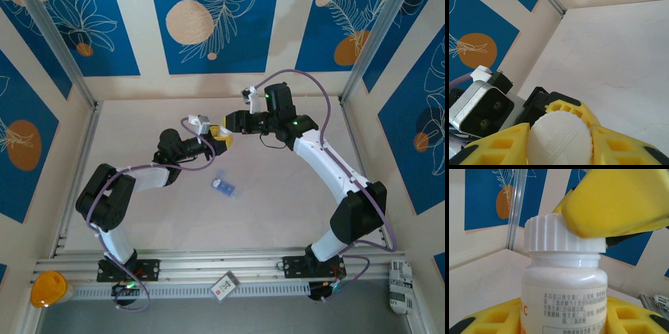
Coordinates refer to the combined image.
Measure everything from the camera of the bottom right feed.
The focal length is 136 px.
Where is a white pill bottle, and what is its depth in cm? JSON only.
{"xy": [564, 286], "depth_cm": 5.2}
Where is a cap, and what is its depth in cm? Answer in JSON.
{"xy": [552, 234], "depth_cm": 5.4}
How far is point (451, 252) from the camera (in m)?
0.46
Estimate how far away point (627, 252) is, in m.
0.62
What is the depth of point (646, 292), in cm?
63.5
